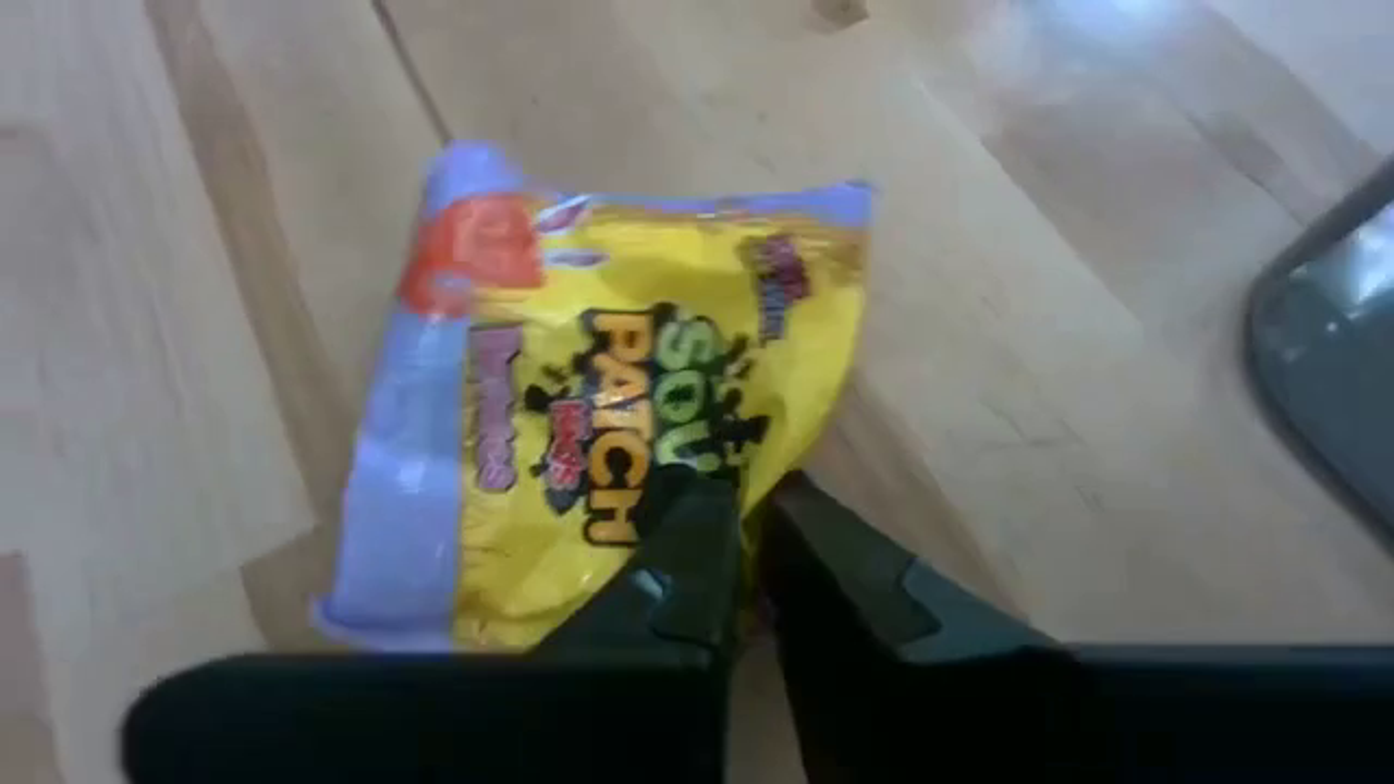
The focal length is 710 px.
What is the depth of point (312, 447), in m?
0.088
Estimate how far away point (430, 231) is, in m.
0.089
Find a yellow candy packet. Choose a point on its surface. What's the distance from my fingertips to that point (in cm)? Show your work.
Where the fingertips would meet: at (764, 508), depth ≈ 10.9 cm
Yellow candy packet: at (621, 329), depth ≈ 8.5 cm
Ahead = object depth - fingertip depth = 8.5 - 10.9 = -2.4 cm
Right of the fingertips ≈ -1.9 cm
Down from the fingertips ≈ -2.5 cm
Straight-line distance = √(ahead² + right² + down²) = √((-2.4)² + (-1.9)² + (-2.5)²) = 4.0 cm
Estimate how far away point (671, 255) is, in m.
0.088
